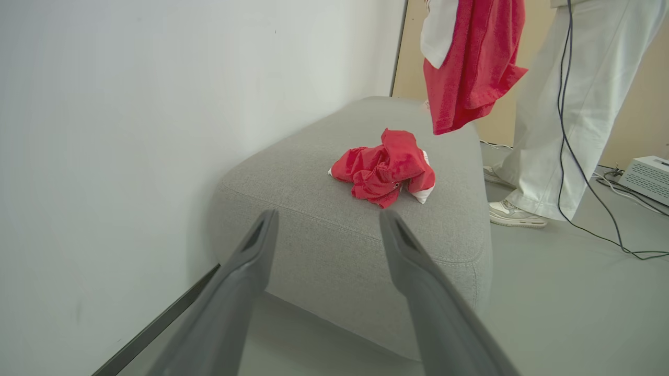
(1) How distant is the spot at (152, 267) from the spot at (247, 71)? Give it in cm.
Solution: 46.2 centimeters
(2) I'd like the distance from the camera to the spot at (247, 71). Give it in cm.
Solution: 56.9 centimeters
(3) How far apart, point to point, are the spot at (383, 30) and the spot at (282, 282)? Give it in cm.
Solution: 131.0 centimeters
